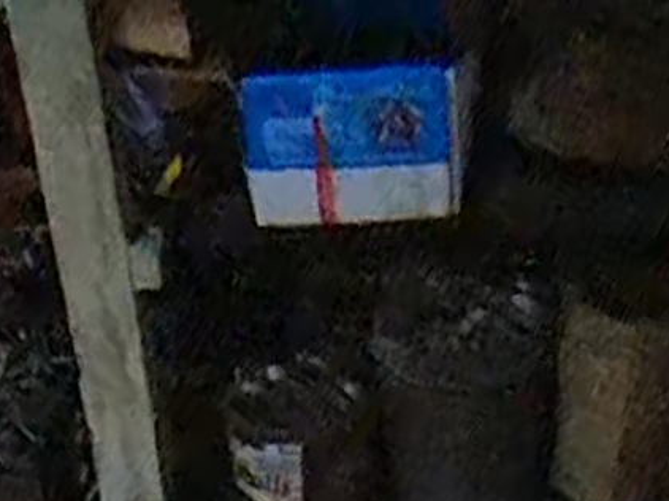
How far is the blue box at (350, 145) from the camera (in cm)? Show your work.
Edge pixels: (242, 145), (462, 145)
Physical size ≈ 19.7 cm
Size in the image = 462 − 242 = 220 px
Focal length ≈ 1220 px
Depth = focal length × physical size ÷ size in the image = 1220 × 19.7 ÷ 220 = 109.2 cm
